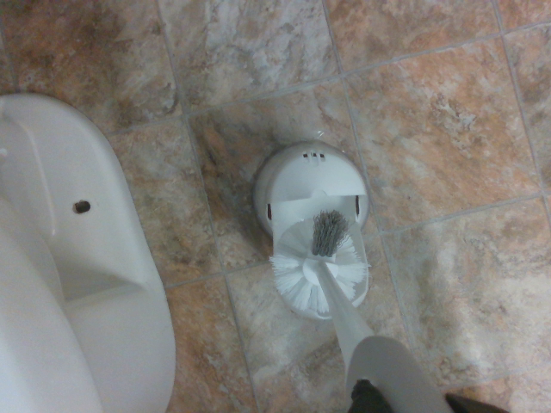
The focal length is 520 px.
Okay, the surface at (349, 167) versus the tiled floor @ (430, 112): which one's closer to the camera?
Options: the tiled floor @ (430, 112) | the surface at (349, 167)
the surface at (349, 167)

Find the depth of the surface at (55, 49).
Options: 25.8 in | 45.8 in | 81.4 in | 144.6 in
25.8 in

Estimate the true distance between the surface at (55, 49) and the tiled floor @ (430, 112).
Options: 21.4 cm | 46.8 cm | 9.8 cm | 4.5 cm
46.8 cm

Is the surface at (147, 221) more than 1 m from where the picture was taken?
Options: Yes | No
No

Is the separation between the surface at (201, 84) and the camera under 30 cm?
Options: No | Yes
No

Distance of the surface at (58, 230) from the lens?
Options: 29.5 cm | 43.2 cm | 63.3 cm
63.3 cm

